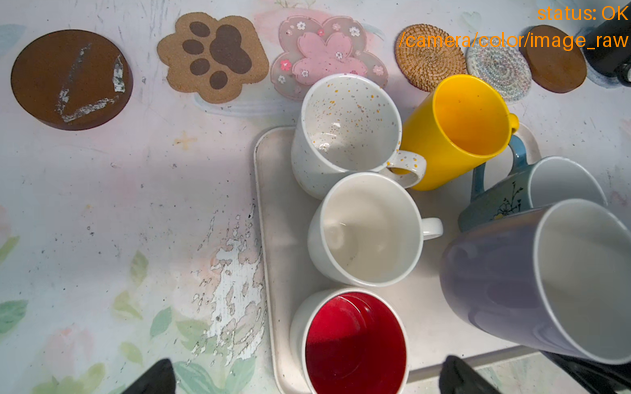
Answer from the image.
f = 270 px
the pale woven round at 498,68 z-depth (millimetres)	412
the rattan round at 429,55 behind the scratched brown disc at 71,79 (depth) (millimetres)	115
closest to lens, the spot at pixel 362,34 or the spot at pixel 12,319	spot at pixel 12,319
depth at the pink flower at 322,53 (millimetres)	361
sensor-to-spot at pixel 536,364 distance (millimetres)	308
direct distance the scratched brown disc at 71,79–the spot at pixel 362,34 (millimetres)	346
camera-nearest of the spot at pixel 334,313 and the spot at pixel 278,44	spot at pixel 334,313
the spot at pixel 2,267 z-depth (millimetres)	233
